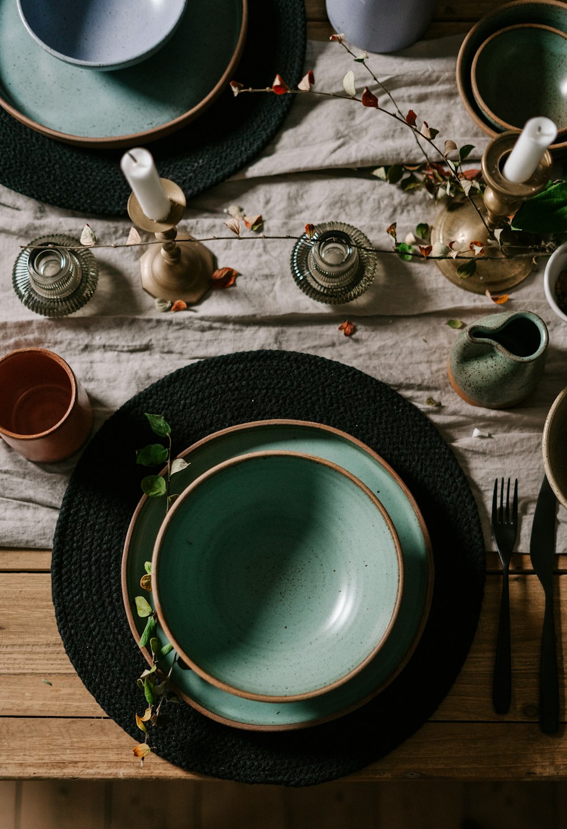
(1) Report the depth value at the teal ceramic plate at x=410, y=555.
Solution: Roughly 942 mm.
(2) please estimate depth for the black fork at x=504, y=553
Solution: The camera is 970 mm from the black fork at x=504, y=553.
(3) Estimate the camera's range to the black knife at x=545, y=575.
Solution: The black knife at x=545, y=575 sits about 973 mm away.
(4) Depth estimate for the stacked plate at x=281, y=575, please.
Solution: Close to 957 mm.
